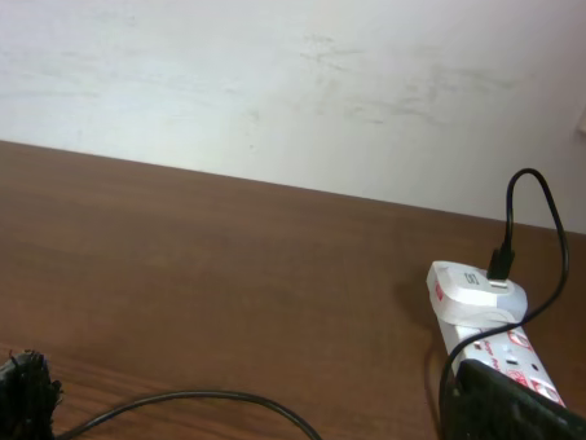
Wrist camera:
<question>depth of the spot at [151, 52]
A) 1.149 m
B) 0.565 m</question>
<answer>B) 0.565 m</answer>
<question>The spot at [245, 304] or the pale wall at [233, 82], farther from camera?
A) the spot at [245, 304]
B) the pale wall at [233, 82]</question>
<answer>B) the pale wall at [233, 82]</answer>
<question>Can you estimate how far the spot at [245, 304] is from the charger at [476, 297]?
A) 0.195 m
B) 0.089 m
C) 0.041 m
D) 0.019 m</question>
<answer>A) 0.195 m</answer>
